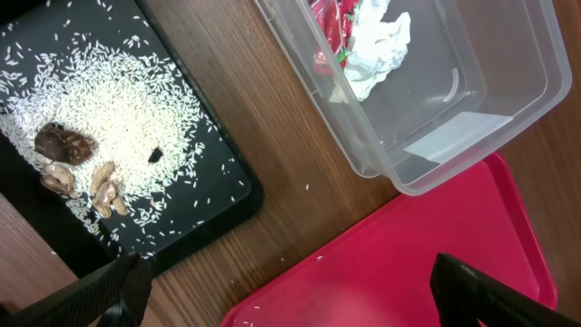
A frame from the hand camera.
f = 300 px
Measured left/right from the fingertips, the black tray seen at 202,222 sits 9.4 centimetres to the left.
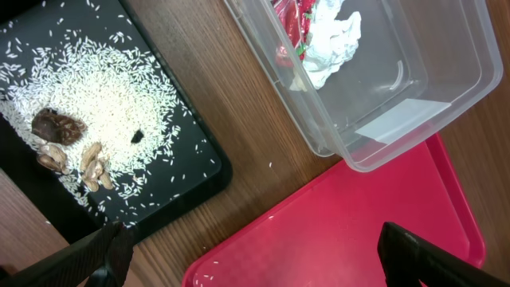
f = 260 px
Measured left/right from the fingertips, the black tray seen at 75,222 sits 20.7 centimetres to the left.
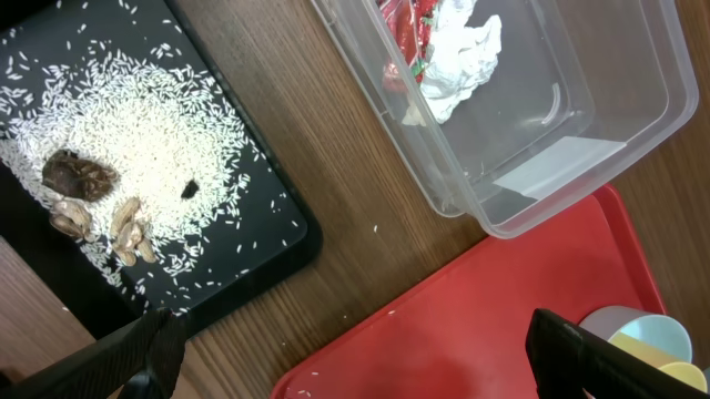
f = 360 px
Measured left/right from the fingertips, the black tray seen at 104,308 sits 20.7 centimetres to the left.
